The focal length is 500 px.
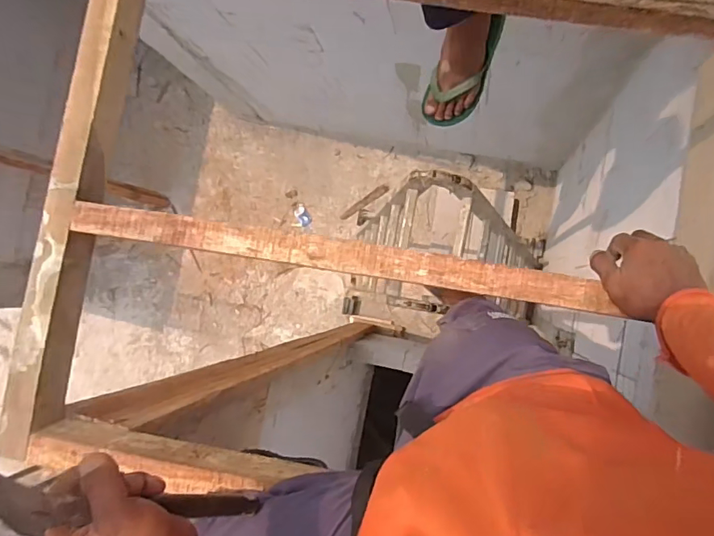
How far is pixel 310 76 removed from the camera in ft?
7.690

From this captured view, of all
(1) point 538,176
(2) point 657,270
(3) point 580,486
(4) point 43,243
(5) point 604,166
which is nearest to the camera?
(3) point 580,486

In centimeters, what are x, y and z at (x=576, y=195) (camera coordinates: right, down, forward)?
(89.1, -29.4, 194.1)

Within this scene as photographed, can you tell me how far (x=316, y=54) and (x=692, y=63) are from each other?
3.796 ft

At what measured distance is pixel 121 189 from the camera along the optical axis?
266.2cm

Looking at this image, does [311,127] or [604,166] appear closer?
[604,166]

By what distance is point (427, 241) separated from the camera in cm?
250.9

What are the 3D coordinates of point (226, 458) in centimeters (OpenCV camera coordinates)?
(-15.3, 22.9, 62.6)

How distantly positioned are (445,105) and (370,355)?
1.282 metres

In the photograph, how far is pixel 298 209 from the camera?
267.1cm

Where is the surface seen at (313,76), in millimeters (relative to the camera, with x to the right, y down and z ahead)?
(-190, -882, 2341)

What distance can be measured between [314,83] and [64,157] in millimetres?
1889

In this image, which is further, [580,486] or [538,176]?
[538,176]

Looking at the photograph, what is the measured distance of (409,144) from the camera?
252.6 cm

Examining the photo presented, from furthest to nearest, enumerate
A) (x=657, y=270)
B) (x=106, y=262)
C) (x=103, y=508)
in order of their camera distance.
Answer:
(x=106, y=262) > (x=657, y=270) > (x=103, y=508)

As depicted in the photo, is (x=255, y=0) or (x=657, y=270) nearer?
(x=657, y=270)

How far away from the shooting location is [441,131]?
230.7 cm

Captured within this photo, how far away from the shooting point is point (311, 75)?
2.338 metres

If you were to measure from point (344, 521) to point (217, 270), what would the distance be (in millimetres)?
2358

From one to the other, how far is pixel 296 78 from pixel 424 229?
0.929m

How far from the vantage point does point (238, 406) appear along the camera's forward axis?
1056mm

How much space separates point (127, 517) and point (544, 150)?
2.089 m

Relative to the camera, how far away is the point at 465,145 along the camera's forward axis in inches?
91.21
